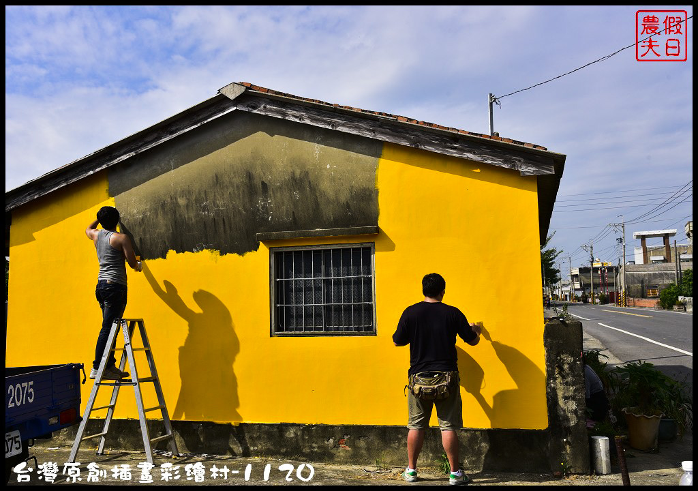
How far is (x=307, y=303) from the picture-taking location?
245 inches

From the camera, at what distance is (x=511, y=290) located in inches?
218

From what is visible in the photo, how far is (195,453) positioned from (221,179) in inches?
125

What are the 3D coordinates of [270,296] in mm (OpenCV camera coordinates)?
(-889, 579, 6234)

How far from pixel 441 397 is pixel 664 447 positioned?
3.44 meters

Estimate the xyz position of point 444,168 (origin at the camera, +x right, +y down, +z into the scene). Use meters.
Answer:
(1.01, -0.82, 5.83)

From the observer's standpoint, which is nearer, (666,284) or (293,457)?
(293,457)

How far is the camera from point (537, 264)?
215 inches

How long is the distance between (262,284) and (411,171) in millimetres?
2117

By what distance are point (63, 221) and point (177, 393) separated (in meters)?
2.69

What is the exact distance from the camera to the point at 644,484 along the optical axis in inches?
196

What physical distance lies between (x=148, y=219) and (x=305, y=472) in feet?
11.5

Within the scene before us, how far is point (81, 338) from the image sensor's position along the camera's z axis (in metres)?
6.84

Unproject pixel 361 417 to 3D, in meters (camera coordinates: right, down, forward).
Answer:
(0.13, 1.83, 5.81)

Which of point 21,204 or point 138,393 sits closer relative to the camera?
point 138,393

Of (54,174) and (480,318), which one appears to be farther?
(54,174)

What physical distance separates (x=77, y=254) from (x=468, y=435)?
5.19 meters

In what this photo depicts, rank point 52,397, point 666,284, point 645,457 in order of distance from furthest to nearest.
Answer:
1. point 666,284
2. point 645,457
3. point 52,397

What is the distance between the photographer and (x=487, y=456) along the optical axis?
5.43m

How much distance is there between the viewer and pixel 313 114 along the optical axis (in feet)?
20.2

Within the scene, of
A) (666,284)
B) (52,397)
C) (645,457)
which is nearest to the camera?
(52,397)

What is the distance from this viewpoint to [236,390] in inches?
245

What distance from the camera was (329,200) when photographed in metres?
6.14
